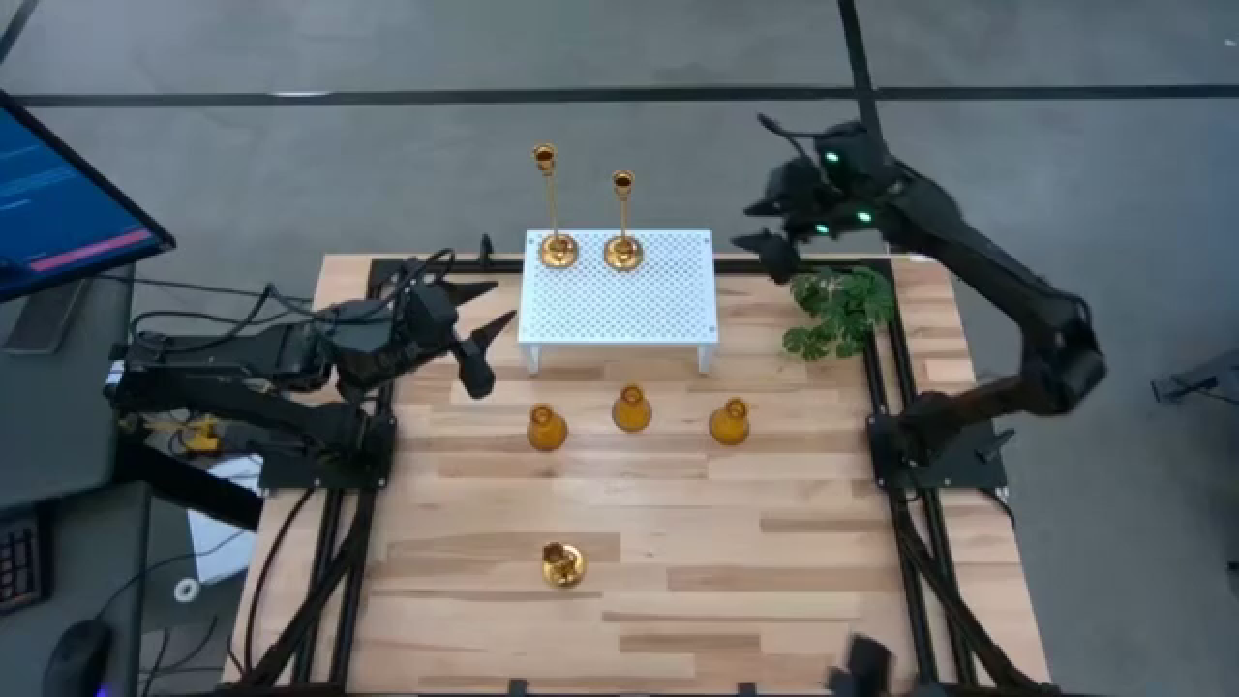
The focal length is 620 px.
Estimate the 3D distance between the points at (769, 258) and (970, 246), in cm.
22.6
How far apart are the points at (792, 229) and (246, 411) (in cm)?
78.7
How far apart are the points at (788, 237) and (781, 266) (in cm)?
5.3
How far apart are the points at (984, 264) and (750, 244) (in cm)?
29.9
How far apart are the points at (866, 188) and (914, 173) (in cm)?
6.3
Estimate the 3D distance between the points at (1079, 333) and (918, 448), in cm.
29.7
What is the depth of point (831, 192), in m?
0.793
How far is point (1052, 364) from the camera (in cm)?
64.6
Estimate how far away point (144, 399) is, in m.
0.760
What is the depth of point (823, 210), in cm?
78.5
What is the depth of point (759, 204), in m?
0.893
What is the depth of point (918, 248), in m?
0.713
